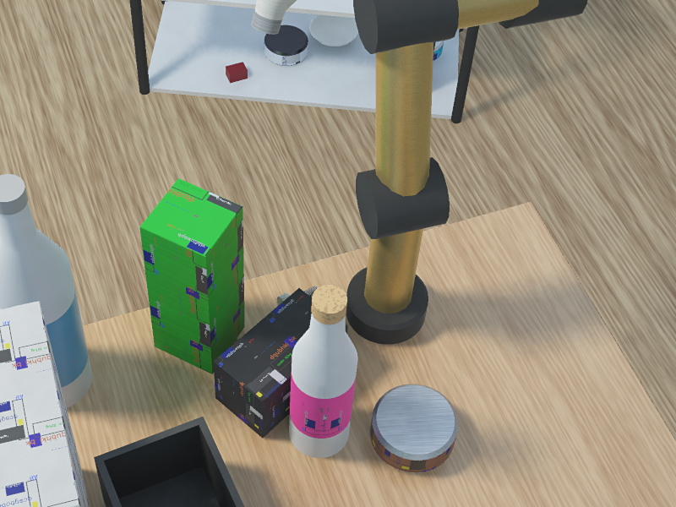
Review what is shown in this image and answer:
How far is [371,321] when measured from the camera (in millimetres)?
1277

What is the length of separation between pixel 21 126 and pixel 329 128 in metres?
0.57

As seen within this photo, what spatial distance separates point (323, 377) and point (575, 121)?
1.39m

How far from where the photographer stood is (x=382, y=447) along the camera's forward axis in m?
1.20

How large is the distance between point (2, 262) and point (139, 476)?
0.24 meters

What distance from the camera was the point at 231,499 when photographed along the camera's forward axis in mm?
1104

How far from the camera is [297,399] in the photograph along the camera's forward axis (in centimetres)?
115.0

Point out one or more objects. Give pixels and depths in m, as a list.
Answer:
- bottle (45,282): 1.083 m
- box (264,366): 1.194 m

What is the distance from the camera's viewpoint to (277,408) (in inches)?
47.66

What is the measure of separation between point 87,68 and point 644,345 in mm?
1157

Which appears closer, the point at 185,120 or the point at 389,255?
the point at 389,255

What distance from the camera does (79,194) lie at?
7.171 feet

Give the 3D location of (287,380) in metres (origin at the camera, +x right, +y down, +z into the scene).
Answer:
(-0.048, 0.122, 1.188)

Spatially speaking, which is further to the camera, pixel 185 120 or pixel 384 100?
pixel 185 120

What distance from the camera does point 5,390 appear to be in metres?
0.92

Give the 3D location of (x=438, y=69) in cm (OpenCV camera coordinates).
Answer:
(19.5, -35.7, 240.6)

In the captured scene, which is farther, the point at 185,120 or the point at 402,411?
the point at 185,120

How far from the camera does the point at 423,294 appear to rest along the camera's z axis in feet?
4.27
